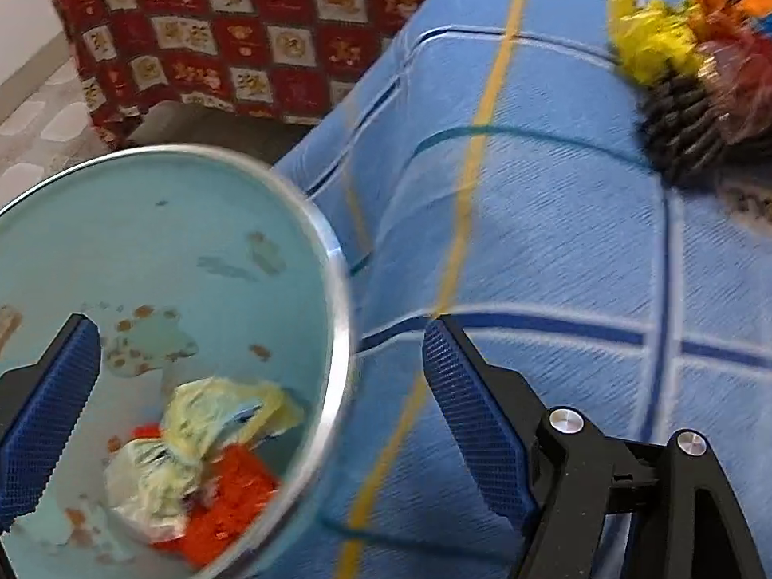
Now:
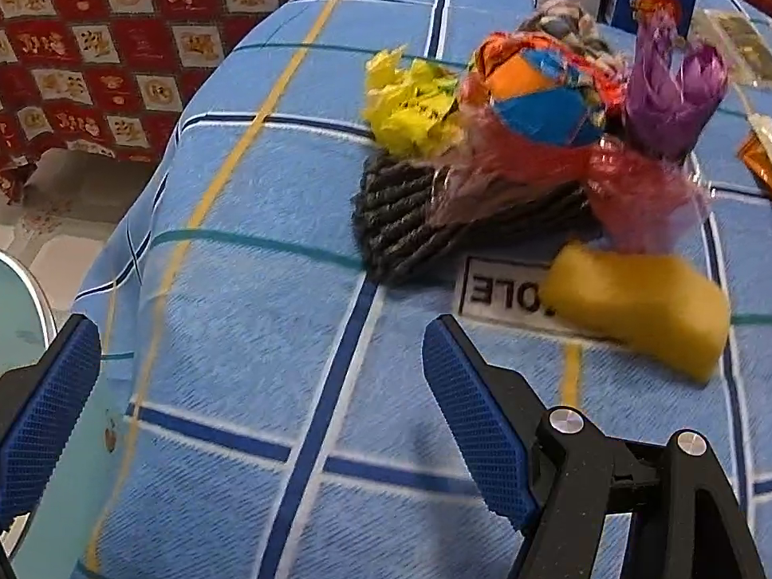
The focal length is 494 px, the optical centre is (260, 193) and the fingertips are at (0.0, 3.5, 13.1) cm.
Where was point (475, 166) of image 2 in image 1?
[744, 79]
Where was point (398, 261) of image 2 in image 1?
[693, 161]
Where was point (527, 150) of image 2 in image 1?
out of view
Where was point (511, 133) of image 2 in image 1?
out of view
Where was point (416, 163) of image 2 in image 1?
[697, 75]
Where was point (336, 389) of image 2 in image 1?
[667, 277]
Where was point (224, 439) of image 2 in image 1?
[581, 330]
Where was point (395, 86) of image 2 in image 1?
[646, 14]
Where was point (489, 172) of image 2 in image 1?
[758, 84]
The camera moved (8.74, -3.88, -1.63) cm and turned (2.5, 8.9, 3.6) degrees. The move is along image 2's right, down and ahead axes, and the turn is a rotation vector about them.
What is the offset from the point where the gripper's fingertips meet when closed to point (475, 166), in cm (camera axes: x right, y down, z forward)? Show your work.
Same point in image 1: (744, 79)
Lens distortion: too large to triangulate
Depth ≈ 15.2 cm
Right of the camera ≈ 7.1 cm
Down from the camera ≈ -0.9 cm
From the fingertips = (right, down, depth) - fingertips = (7.1, -0.9, 15.2) - (0.0, 3.5, 13.1) = (7.1, -4.4, 2.1) cm
Between the fingers? no
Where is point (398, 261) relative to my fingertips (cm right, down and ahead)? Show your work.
Same point in image 1: (693, 161)
Lens distortion: too large to triangulate
Depth ≈ 16.8 cm
Right of the camera ≈ 4.9 cm
Down from the camera ≈ 2.4 cm
From the fingertips = (right, down, depth) - fingertips = (4.9, 2.4, 16.8) - (0.0, 3.5, 13.1) = (4.9, -1.1, 3.7) cm
Between the fingers? no
